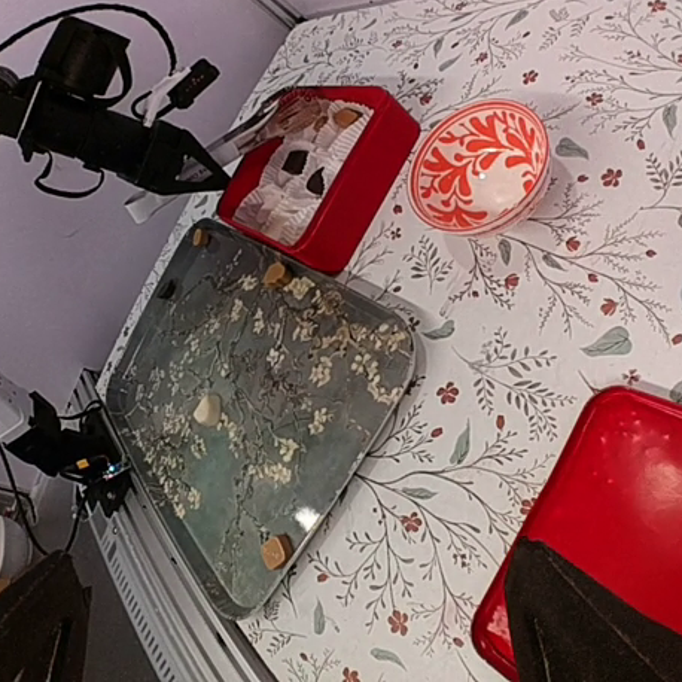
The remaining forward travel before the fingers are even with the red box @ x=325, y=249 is 37.6 centimeters.
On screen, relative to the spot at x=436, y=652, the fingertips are higher.
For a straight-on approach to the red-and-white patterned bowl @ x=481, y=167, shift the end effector 15.3 centimeters right and 4.1 centimeters up.
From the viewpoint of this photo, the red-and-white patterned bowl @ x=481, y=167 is 37.3 centimeters away.
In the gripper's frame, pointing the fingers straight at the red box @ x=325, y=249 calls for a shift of 3.2 centimeters right and 4.5 centimeters down.
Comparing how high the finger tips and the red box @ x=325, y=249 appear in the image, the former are lower.
